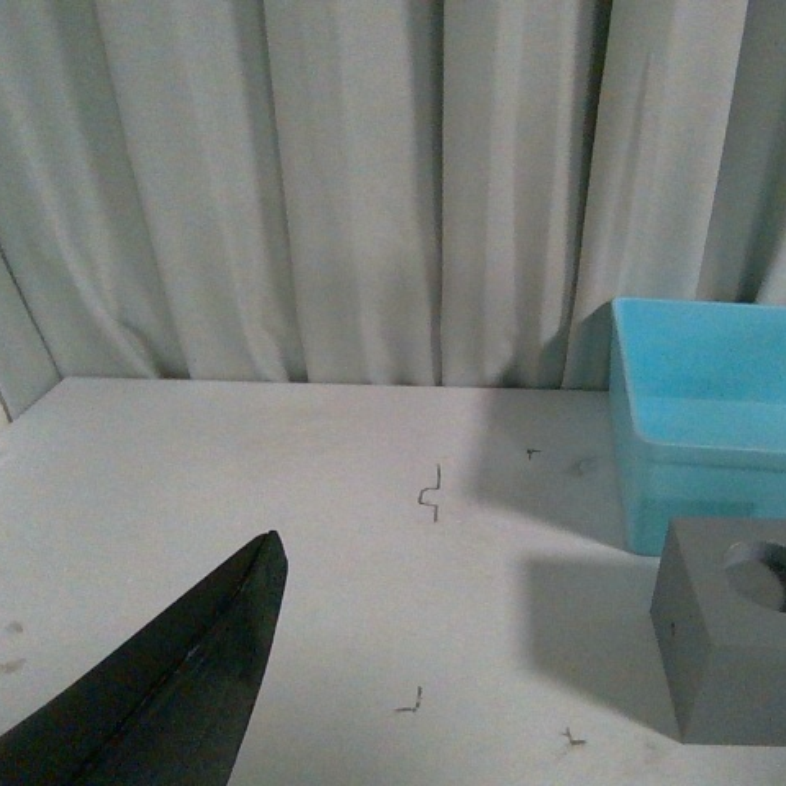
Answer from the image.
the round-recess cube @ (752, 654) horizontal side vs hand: right
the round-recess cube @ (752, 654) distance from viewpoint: 30 cm
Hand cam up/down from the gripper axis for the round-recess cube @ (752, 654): down
